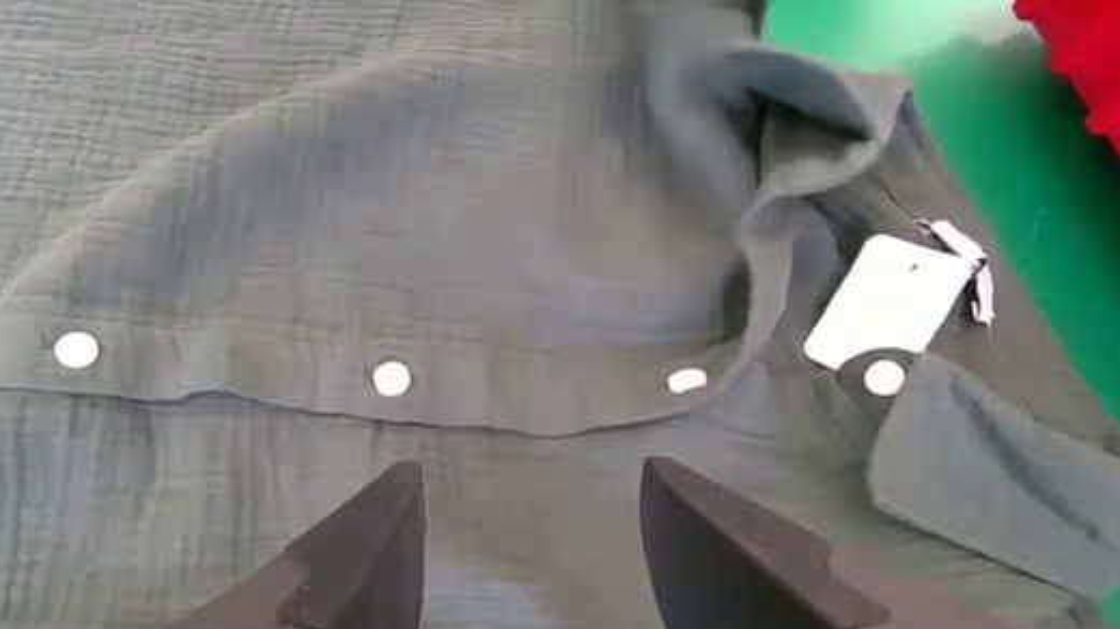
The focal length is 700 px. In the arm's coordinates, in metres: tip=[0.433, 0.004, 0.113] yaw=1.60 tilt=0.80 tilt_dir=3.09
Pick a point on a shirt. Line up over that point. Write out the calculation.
Shirt: pixel (222, 250)
Going straight down, the gripper lands at: (468, 601)
Offset right in the image ≈ -0.085 m
Offset up in the image ≈ 0.115 m
Image right, in the arm's axes = (cos(yaw), sin(yaw)) = (cos(1.60), sin(1.60)) = (-0.029, 1.000)
Image up, in the arm's axes = (-sin(yaw), cos(yaw)) = (-1.000, -0.029)
Move = offset right · image right + offset up · image up = -0.085 · (-0.029, 1.000) + 0.115 · (-1.000, -0.029) = (-0.113, -0.088) m
Target = tip + move = (0.433, 0.004) + (-0.113, -0.088) = (0.320, -0.084) m
Distance to move = √((-0.113)² + (-0.088)²) = 0.143 m
Already lined up (within 0.02 m)? 0.143 ≥ 0.02, so no
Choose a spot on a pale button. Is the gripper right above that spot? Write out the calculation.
Pale button: pixel (74, 347)
Going straight down, the gripper lands at: (468, 601)
Offset right in the image ≈ -0.125 m
Offset up in the image ≈ 0.075 m
Image right, in the arm's axes = (cos(yaw), sin(yaw)) = (cos(1.60), sin(1.60)) = (-0.029, 1.000)
Image up, in the arm's axes = (-sin(yaw), cos(yaw)) = (-1.000, -0.029)
Move = offset right · image right + offset up · image up = -0.125 · (-0.029, 1.000) + 0.075 · (-1.000, -0.029) = (-0.071, -0.127) m
Target = tip + move = (0.433, 0.004) + (-0.071, -0.127) = (0.362, -0.123) m
Distance to move = √((-0.071)² + (-0.127)²) = 0.145 m
Lined up (within 0.02 m)? 0.145 ≥ 0.02, so no
